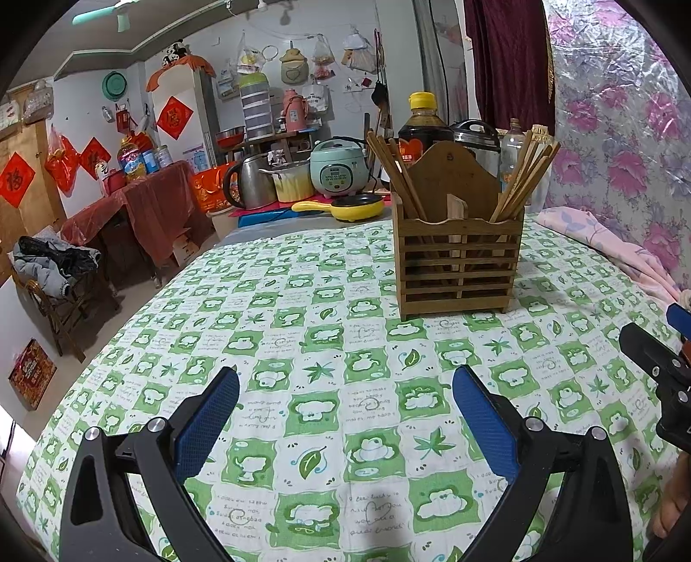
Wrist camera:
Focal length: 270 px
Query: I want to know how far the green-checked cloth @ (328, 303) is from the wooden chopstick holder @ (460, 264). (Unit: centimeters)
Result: 17.5
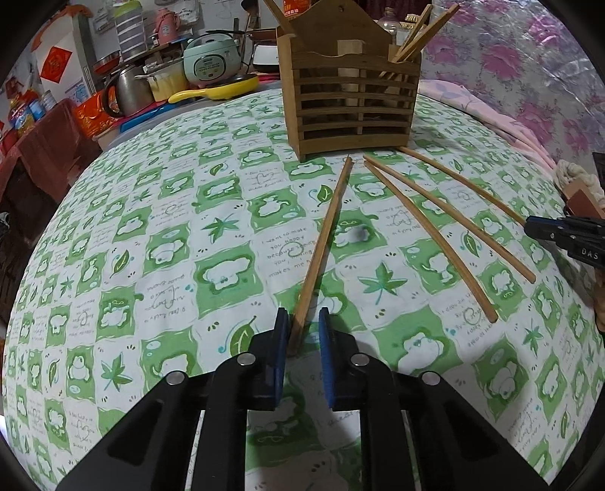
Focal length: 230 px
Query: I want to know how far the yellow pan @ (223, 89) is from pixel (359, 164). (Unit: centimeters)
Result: 48.8
